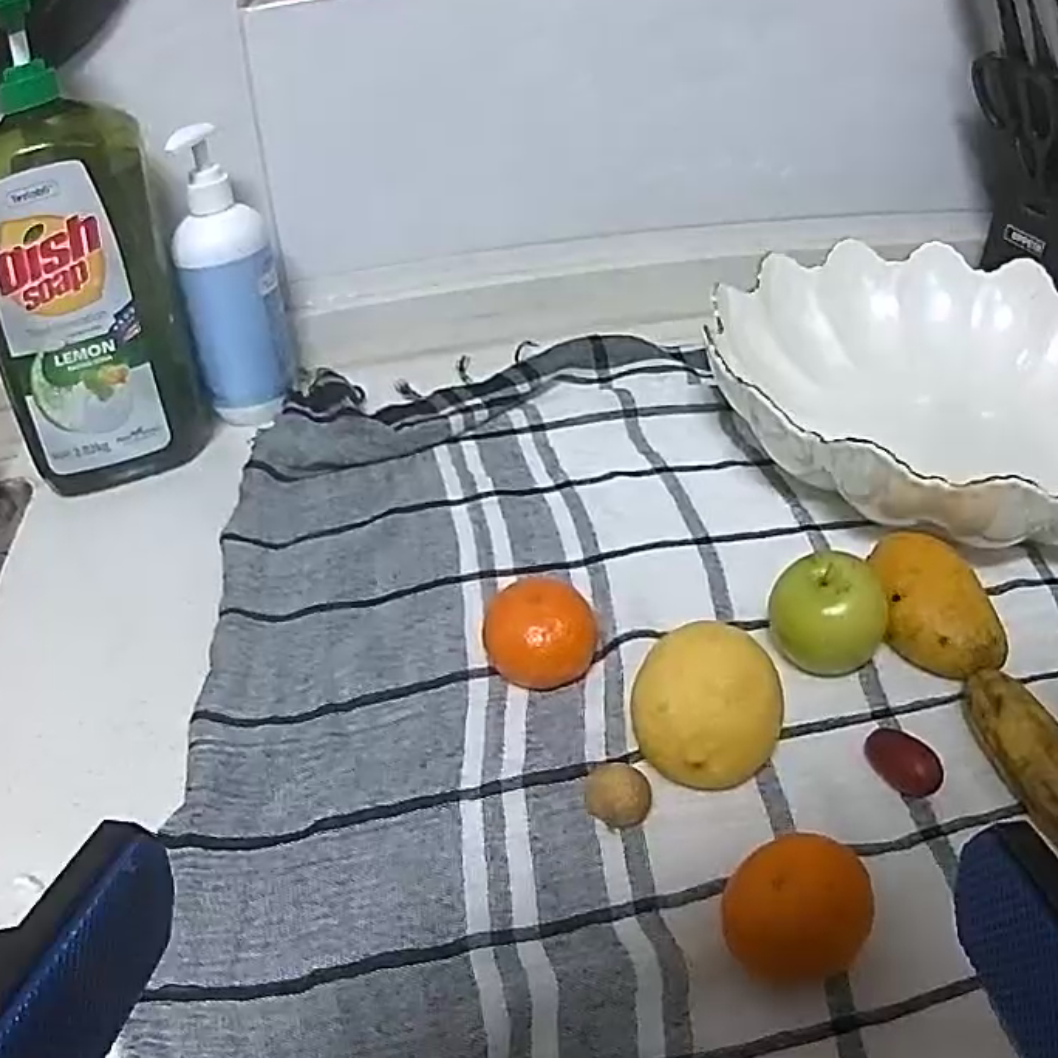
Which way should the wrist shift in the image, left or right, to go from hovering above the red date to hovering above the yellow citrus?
left
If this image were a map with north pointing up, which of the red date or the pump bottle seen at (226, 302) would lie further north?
the pump bottle
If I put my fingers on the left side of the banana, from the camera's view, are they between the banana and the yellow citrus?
yes
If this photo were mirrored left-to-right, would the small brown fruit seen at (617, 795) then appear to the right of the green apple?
yes
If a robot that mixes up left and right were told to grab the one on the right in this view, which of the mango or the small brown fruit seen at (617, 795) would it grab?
the small brown fruit
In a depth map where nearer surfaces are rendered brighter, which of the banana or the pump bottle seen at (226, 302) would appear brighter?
the banana
